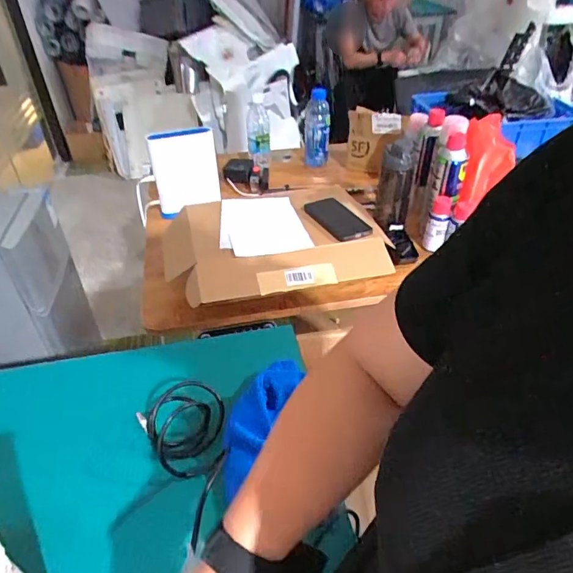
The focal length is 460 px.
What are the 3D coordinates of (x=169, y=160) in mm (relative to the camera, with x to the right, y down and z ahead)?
(-263, -283, 1043)

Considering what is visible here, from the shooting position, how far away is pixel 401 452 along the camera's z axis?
0.322m

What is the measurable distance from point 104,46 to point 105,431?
6.495 ft

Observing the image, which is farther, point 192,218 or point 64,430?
point 192,218

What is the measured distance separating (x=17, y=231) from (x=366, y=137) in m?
1.001

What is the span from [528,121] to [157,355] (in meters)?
1.136

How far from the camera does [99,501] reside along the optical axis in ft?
1.859

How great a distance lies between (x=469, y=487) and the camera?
0.303 m

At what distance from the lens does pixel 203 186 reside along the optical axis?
1134mm

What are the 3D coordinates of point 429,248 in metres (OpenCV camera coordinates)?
(0.326, -0.086, 1.060)

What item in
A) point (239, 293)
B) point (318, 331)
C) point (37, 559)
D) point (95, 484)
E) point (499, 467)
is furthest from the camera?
point (318, 331)

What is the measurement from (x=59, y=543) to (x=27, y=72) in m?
2.348

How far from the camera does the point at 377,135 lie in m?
1.213

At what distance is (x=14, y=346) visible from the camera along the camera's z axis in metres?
1.248

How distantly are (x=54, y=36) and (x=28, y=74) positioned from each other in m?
0.230

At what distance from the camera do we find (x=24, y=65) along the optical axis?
216.7cm

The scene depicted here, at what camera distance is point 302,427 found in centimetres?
35.4

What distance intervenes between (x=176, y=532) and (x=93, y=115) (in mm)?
2265

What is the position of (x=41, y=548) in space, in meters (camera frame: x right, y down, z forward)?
(-0.271, 0.289, 0.512)

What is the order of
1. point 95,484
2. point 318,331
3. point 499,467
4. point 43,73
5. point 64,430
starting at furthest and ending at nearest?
point 43,73 > point 318,331 > point 64,430 > point 95,484 > point 499,467

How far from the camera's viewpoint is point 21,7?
202.4 centimetres

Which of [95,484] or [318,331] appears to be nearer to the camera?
[95,484]

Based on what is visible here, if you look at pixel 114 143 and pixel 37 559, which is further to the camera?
pixel 114 143
